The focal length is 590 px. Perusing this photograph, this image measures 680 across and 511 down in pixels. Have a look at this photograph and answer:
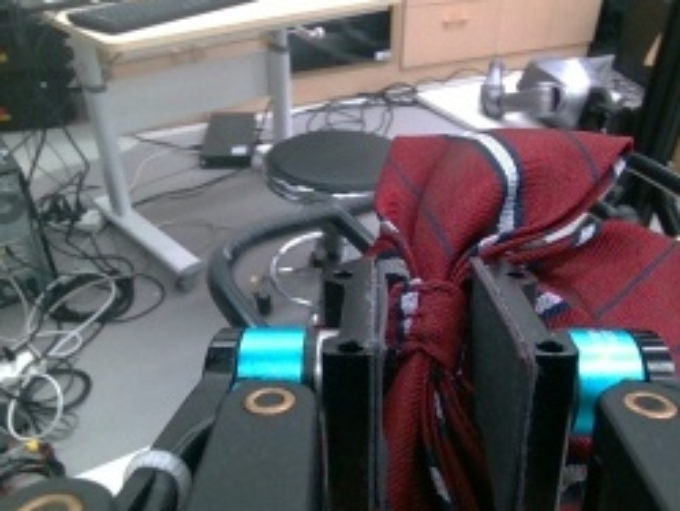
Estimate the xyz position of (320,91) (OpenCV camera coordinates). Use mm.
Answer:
(-85, -762, 2808)

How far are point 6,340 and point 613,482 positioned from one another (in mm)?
1526

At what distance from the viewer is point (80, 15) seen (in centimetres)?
121.7

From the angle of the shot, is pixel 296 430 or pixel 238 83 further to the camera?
pixel 238 83

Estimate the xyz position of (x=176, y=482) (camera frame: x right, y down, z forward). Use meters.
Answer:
(-0.018, 0.025, 0.066)

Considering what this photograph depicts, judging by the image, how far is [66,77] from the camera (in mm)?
2430

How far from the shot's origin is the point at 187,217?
1898 mm

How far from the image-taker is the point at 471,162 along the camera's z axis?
11.9 centimetres

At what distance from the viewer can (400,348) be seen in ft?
0.337

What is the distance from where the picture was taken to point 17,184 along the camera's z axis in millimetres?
1391

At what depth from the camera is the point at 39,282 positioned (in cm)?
151.1

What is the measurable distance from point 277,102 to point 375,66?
44.34 inches

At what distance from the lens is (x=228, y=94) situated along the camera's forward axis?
1.871m

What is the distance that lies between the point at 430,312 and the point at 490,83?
2.689m

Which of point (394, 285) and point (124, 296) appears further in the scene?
point (124, 296)

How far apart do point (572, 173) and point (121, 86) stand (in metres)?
1.694

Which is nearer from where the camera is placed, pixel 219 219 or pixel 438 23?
pixel 219 219

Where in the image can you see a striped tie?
(501, 211)
